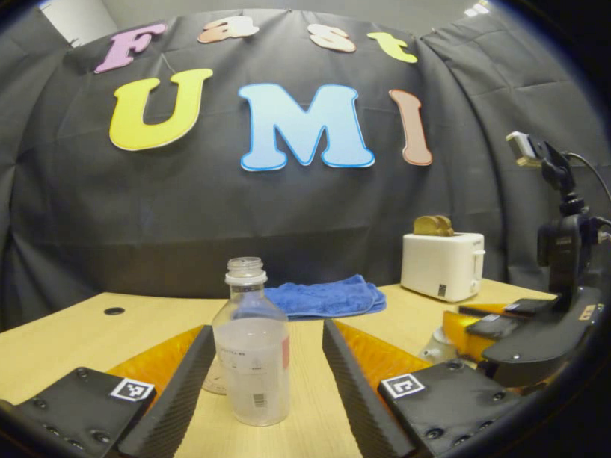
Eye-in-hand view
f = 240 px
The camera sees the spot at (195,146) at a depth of 57.5cm.
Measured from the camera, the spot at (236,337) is 15.8cm away.
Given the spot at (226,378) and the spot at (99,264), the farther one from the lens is the spot at (99,264).
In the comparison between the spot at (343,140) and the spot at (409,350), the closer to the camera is the spot at (409,350).
